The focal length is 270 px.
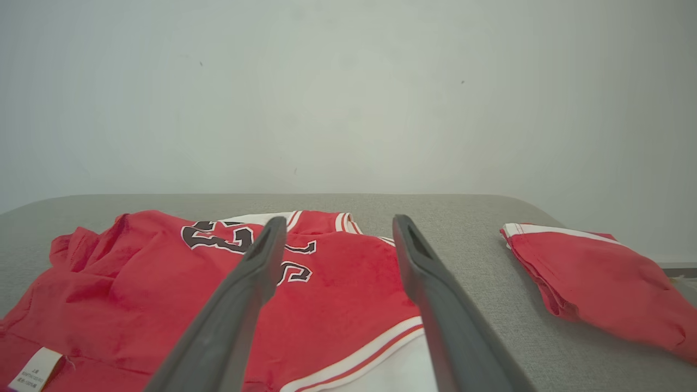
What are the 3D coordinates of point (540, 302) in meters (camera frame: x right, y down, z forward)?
(0.186, 0.085, 0.255)

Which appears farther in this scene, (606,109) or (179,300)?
(606,109)

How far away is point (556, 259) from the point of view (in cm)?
26.6

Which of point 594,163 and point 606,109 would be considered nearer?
point 606,109

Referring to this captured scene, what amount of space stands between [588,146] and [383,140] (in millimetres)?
481

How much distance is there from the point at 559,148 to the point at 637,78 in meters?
0.208

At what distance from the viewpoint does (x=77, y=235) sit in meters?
0.303

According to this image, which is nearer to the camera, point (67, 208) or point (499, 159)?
point (67, 208)

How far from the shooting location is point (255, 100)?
1.944ft

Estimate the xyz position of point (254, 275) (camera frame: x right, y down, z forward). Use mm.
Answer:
(-29, 18, 80)

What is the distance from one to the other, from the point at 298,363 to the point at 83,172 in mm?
858

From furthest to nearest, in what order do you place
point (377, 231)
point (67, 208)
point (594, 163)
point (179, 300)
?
point (594, 163) > point (67, 208) > point (377, 231) > point (179, 300)

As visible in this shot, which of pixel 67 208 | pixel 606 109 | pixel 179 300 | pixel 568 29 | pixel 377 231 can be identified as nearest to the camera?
pixel 179 300

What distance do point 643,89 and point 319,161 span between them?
743 mm

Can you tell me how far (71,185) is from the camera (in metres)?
0.694

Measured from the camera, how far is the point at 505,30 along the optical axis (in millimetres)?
521

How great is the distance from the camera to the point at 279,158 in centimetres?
64.5

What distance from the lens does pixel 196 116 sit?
611 mm

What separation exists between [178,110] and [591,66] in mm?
916

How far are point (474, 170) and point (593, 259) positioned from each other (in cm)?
41.2

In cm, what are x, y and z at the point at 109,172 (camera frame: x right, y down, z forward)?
(-63.0, -11.5, 67.5)

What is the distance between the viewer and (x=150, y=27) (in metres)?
0.539

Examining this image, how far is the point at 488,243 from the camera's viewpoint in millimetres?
342
